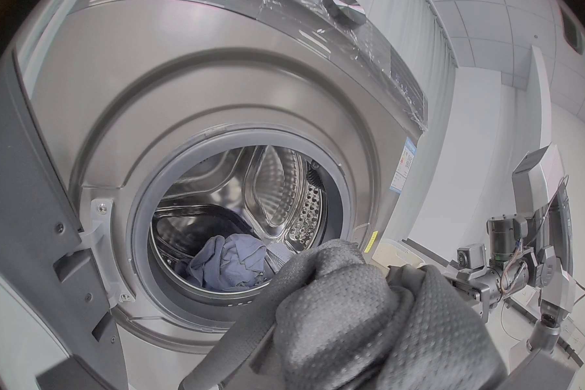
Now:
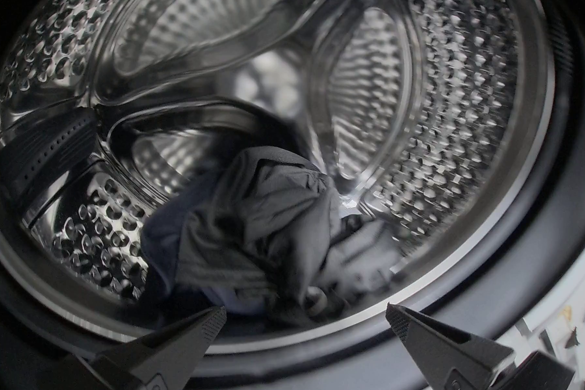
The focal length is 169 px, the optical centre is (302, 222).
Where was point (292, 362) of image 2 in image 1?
[244, 298]
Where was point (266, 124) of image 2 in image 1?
[224, 210]
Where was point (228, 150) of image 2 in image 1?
[207, 222]
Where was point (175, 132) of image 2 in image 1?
[181, 215]
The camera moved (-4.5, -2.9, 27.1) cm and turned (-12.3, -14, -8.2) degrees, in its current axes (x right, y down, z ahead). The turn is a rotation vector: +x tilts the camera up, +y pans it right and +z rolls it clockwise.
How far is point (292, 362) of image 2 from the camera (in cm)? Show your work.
In image 1: (244, 298)
Lens distortion: too large to triangulate
Estimated depth ≈ 10.2 cm
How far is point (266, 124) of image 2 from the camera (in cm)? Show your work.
In image 1: (224, 210)
Lens distortion: too large to triangulate
Estimated depth ≈ 19.4 cm
